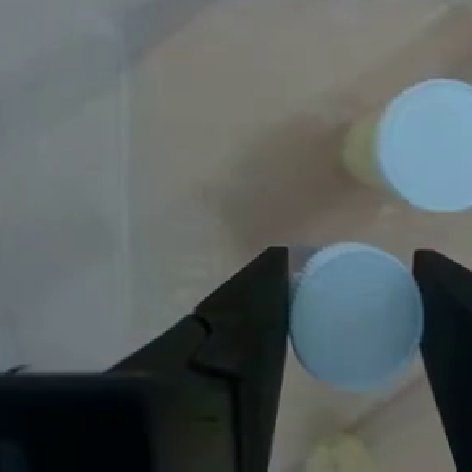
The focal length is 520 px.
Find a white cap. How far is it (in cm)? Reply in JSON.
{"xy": [443, 149], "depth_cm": 10.9}
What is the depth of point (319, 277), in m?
0.101
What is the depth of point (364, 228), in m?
0.175
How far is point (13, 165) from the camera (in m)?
0.164
